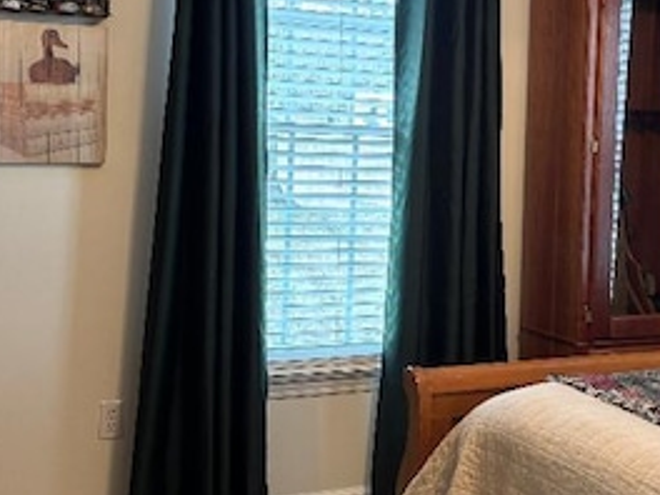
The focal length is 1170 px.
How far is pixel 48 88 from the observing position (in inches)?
137

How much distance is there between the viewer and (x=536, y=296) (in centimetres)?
402

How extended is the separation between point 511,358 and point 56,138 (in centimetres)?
170

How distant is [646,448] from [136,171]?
202 centimetres

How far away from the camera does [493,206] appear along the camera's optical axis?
3.88 meters

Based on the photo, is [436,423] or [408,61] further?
[408,61]

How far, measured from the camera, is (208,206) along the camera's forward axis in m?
3.49

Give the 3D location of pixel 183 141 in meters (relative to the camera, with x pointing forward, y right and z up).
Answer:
(3.47, -0.42, 0.31)

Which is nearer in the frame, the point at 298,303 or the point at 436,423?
the point at 436,423

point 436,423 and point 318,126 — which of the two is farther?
point 318,126

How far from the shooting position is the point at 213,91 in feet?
11.4

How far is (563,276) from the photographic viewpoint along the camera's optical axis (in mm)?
3861

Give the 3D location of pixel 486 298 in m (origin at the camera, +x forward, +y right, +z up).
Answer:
(3.91, 0.53, -0.17)

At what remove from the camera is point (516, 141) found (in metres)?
4.06

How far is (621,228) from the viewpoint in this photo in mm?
3838

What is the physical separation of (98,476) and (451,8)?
6.01ft

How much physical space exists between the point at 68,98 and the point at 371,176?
1012mm

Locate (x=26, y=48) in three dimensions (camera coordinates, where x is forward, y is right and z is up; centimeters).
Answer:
(342, -86, 57)

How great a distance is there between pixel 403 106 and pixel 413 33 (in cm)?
24

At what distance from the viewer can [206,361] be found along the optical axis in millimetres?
3549

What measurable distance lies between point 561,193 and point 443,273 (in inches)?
18.9
